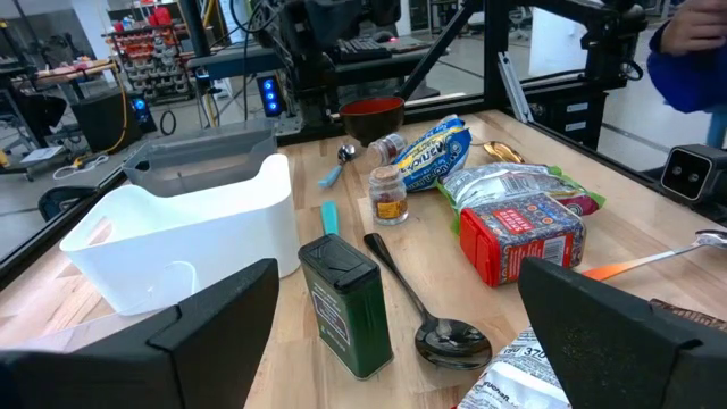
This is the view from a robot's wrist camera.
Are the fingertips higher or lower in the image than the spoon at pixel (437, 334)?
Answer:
In the image, the fingertips appear higher than the spoon at pixel (437, 334).
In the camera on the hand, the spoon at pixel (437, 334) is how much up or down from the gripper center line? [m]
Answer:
I'd say 0.117m down.
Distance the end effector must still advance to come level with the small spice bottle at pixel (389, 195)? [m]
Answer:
0.285m more.
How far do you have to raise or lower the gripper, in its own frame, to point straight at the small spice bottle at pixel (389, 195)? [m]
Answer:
It's 0.069m down in the gripper's frame.
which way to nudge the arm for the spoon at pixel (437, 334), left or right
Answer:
Right for the spoon at pixel (437, 334).
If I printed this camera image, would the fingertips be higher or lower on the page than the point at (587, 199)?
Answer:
In the camera image, the fingertips appear lower than the point at (587, 199).
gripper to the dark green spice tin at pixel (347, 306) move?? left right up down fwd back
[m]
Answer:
Shift 0.022m left, 0.075m down and 0.090m forward.
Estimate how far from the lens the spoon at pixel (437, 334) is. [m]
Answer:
Its depth is about 0.260m.
